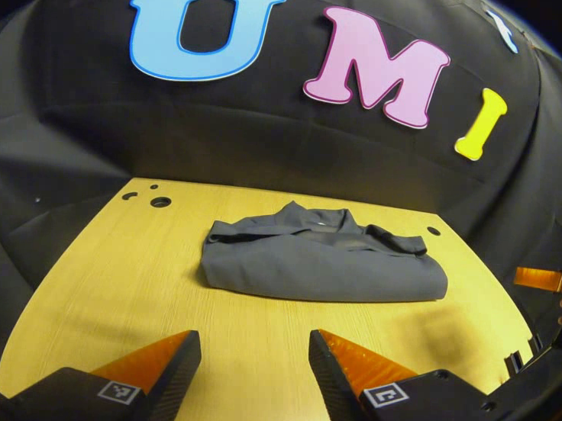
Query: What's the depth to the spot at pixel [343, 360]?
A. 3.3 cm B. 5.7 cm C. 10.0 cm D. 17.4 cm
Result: C.
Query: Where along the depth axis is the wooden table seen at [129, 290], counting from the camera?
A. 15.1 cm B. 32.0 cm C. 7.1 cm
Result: B.
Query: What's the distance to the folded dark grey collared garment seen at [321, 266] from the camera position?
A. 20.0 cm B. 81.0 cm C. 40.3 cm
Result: C.
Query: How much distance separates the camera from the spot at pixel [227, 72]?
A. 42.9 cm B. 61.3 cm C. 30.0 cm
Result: A.
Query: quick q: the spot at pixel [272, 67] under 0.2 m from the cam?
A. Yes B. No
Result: B.
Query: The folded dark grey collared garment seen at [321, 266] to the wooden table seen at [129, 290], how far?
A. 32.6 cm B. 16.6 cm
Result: A.
